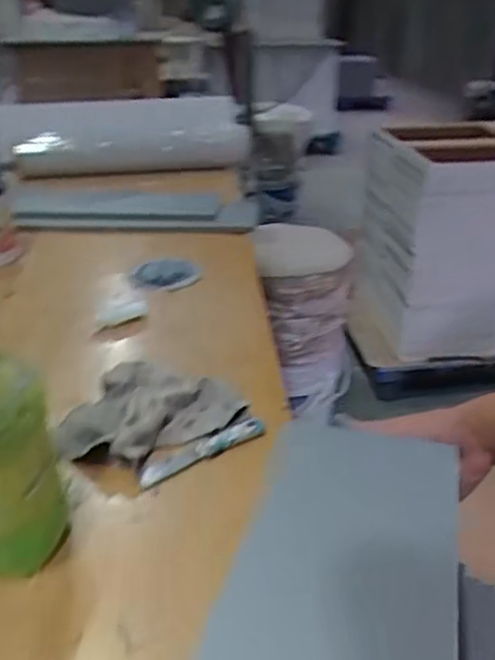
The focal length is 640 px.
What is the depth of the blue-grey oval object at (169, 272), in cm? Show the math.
Endpoints: (130, 274), (201, 274)
Real span ≈ 10.8 cm
Apparent span = 201 − 130 = 71 px
Distance from the camera = focal length × real span ÷ apparent span = 640 × 10.8 ÷ 71 = 97.4 cm
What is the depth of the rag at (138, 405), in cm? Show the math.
Endpoints: (58, 452), (226, 384)
Real span ≈ 19.1 cm
Apparent span = √((226 − 58)² + (452 − 384)²) = 181 px
Distance from the camera = focal length × real span ÷ apparent span = 640 × 19.1 ÷ 181 = 67.5 cm
